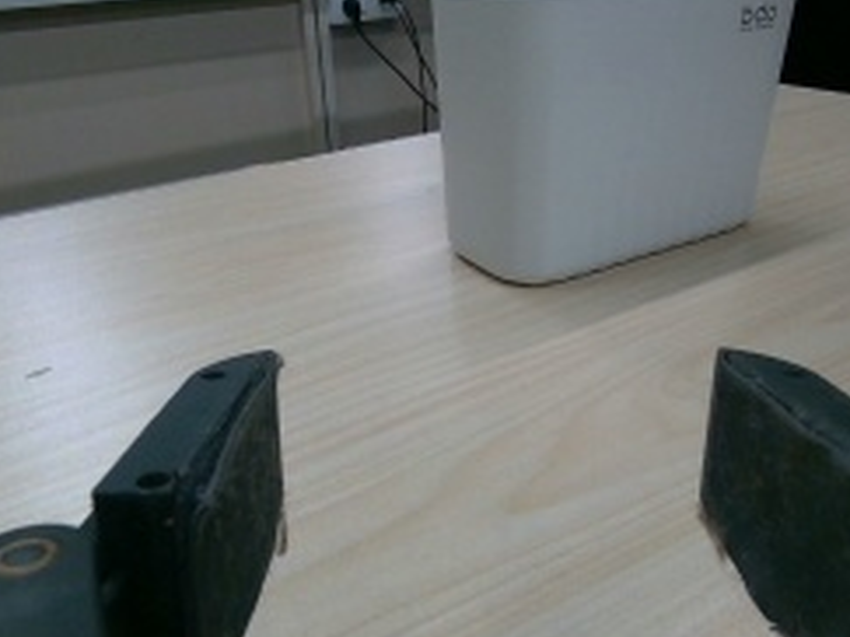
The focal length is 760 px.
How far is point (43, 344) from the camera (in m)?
0.281
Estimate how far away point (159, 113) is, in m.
1.434
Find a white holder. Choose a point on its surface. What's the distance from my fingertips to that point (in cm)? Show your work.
Where the fingertips would meet: at (498, 396), depth ≈ 11.4 cm
White holder: at (610, 113), depth ≈ 28.1 cm
Forward = object depth - fingertip depth = 28.1 - 11.4 = 16.7 cm
Right of the fingertips ≈ 5.6 cm
Down from the fingertips ≈ -9.4 cm
Total distance = sqrt(forward^2 + right^2 + down^2) = sqrt(16.7^2 + 5.6^2 + (-9.4)^2) = 20.0 cm
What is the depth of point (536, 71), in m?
0.262
